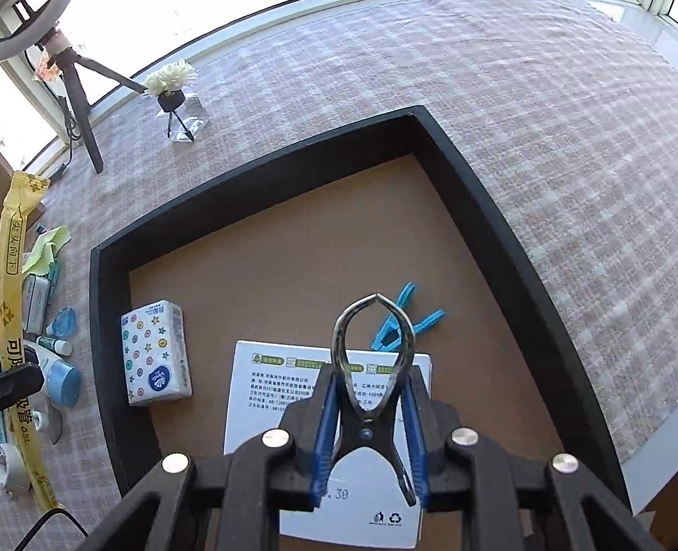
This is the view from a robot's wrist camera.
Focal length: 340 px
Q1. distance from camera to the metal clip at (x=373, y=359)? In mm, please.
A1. 190

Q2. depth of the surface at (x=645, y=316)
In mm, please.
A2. 199

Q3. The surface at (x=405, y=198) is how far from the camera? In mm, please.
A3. 272

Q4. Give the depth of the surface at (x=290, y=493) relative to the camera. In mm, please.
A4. 65

